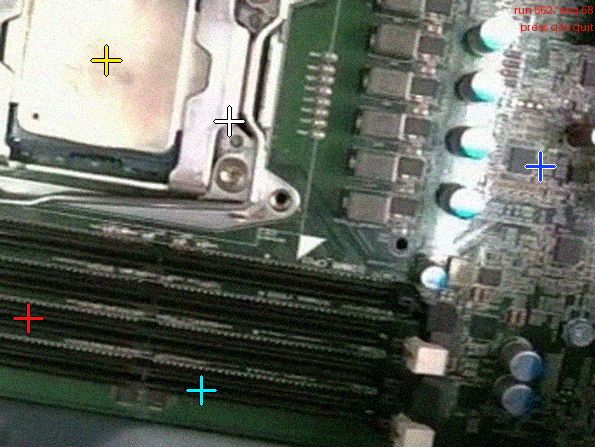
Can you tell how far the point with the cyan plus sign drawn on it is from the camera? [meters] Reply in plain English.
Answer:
0.176m.
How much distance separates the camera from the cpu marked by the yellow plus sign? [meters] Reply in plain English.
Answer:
Roughly 0.162m.
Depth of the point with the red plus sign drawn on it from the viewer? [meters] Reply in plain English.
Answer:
Looks like 0.176m.
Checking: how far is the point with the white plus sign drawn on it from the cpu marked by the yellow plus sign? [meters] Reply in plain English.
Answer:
About 0.033m.
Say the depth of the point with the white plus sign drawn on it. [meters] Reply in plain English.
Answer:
Estimated at 0.166m.
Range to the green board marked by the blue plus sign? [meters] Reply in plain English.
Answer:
0.173m.
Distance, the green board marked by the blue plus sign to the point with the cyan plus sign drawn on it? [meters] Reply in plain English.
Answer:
Approximately 0.103m.
